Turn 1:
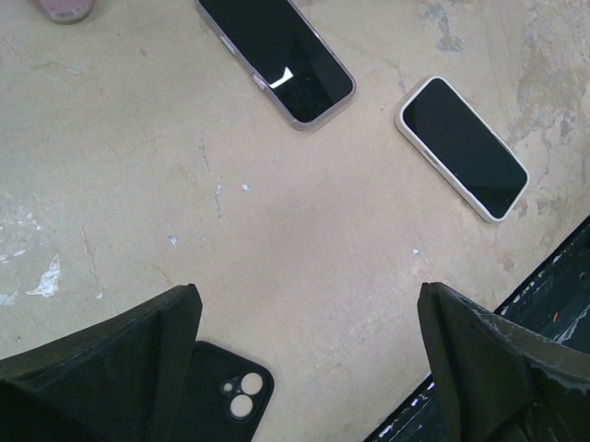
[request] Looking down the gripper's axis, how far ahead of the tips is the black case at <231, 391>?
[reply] 1.1 inches
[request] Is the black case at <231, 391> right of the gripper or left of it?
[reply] Left
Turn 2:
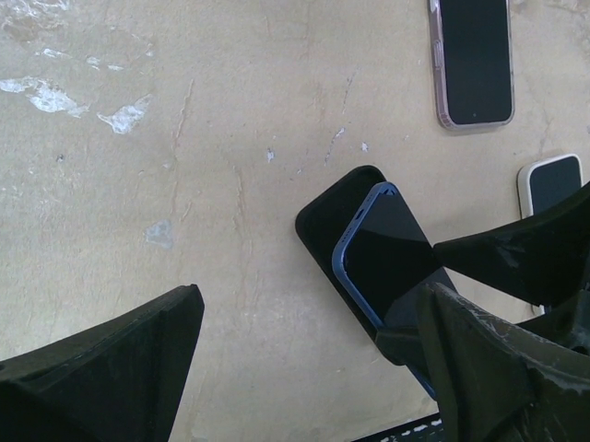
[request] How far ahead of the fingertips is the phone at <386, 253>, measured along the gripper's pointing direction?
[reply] 3.3 inches
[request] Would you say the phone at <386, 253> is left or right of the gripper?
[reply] Right
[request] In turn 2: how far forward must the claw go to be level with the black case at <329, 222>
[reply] 4.2 inches
